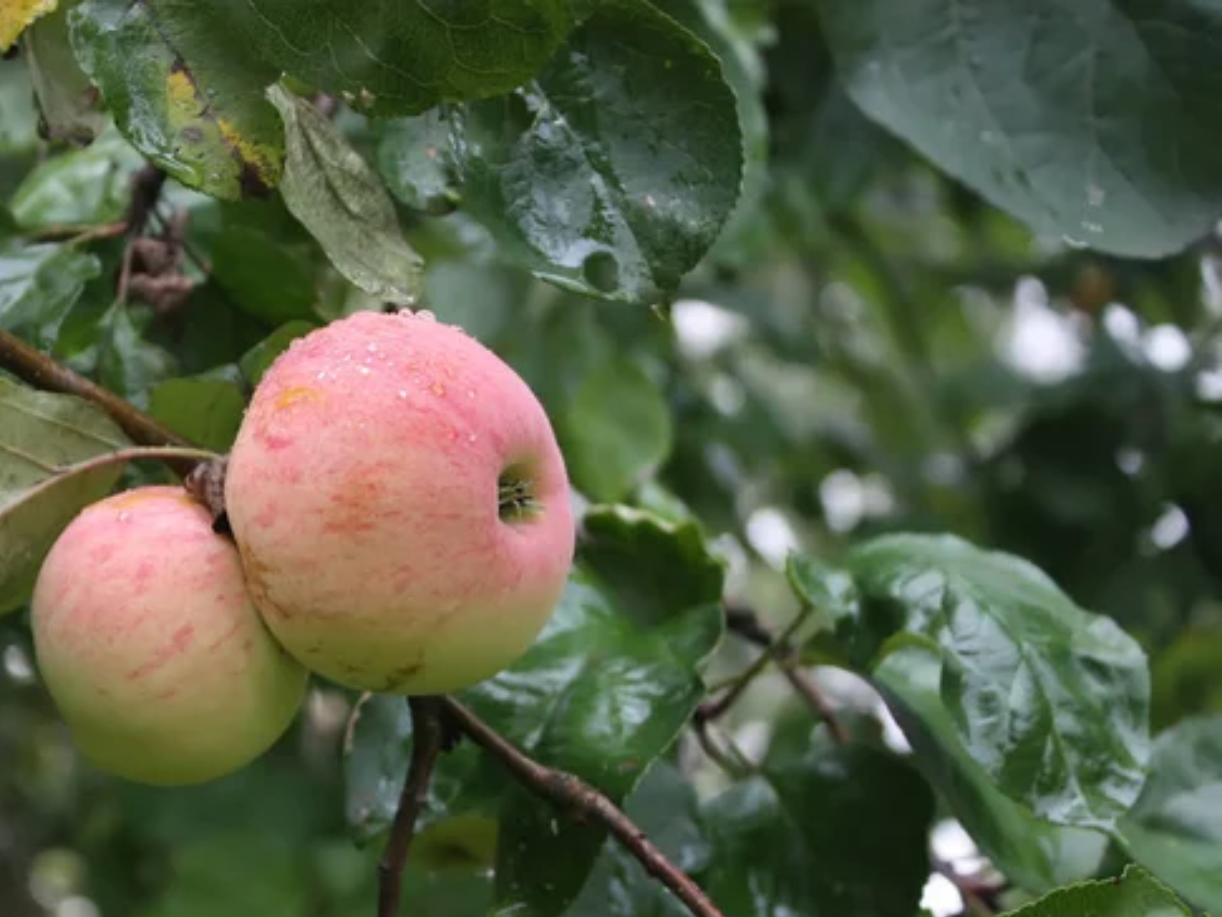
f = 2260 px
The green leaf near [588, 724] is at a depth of 0.466 metres.
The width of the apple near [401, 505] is 0.067 metres.
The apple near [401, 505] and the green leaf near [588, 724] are 0.100 metres apart.
